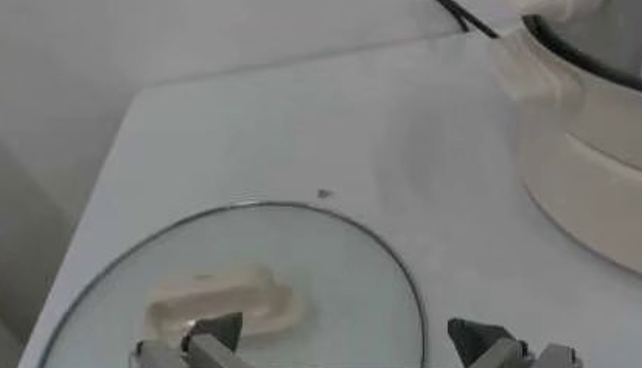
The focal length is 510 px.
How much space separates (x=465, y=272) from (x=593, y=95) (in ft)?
0.51

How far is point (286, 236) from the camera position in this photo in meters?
0.44

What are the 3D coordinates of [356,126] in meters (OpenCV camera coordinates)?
(0.039, -0.062, 0.563)

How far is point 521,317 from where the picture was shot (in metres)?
0.36

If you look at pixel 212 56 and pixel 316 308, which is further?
pixel 212 56

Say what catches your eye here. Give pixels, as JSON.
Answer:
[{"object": "round glass lid", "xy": [227, 291]}]

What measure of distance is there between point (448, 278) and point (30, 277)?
2.542 ft

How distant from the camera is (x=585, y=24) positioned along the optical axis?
0.31 metres

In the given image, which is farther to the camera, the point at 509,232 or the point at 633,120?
the point at 509,232

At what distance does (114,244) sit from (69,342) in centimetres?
10.7

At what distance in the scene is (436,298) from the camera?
0.38 metres

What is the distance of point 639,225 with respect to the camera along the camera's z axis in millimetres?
341

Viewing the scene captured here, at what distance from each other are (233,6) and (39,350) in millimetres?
446

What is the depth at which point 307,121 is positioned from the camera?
0.58m

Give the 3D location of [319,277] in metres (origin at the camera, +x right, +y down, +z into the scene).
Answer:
(-0.001, 0.074, 0.403)

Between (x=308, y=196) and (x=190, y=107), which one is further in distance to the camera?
(x=190, y=107)

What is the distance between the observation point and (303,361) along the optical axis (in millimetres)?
348

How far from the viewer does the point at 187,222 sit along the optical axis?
0.47m
